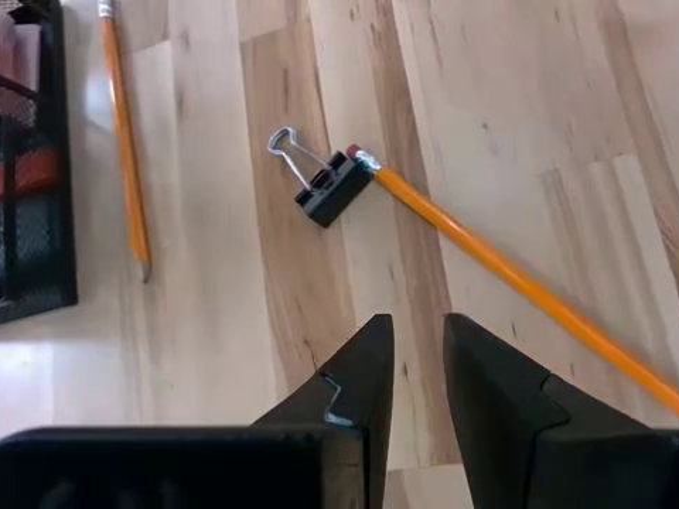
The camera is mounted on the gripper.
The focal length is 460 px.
left or right to line up w/ the black binder clip at column 343, row 178?
A. left
B. right
A. left
What is the fingertip distance to the organizer at column 6, row 142?
A. 26 cm
B. 49 cm
C. 94 cm
A. 26 cm
How far laterally do the gripper fingers have to travel to be aligned with the orange pencil at column 575, row 323?
A. 7 cm right
B. 7 cm left
A. 7 cm right
What's the approach-axis offset to the black binder clip at column 343, row 178 from the fingertips?
A. 12 cm
B. 24 cm
A. 12 cm
What's the camera depth reading for the orange pencil at column 575, row 323?
A. 11 cm
B. 6 cm
C. 18 cm
D. 32 cm
C. 18 cm
